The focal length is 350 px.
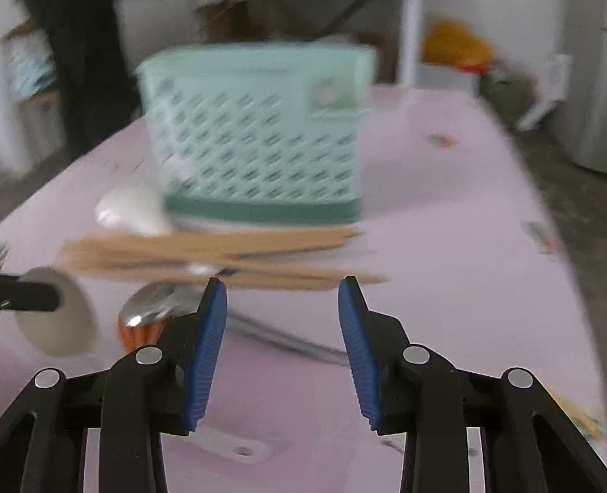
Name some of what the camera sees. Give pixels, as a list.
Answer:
- metal spoon [157, 306]

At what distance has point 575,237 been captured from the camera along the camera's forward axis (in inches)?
38.62

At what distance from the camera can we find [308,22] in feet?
5.262

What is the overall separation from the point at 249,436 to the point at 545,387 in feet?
0.588

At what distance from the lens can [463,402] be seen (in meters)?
0.068

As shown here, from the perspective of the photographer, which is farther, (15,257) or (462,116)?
(462,116)

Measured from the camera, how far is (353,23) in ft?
4.996

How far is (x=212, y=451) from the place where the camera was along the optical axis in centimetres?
15.8

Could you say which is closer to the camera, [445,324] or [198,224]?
[445,324]

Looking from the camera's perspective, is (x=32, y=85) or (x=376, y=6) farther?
(x=376, y=6)

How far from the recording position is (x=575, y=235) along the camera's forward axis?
38.95 inches

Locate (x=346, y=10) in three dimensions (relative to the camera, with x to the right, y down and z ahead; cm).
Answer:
(23.5, -118.8, 148.9)

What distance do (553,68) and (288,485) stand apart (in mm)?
2183

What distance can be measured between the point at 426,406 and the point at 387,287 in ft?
0.616

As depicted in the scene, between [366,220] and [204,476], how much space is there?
239mm

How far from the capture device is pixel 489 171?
0.379 metres

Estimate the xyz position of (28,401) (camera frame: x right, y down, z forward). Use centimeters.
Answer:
(-5.8, 3.6, 5.4)

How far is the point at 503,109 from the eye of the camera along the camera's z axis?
1.483 m
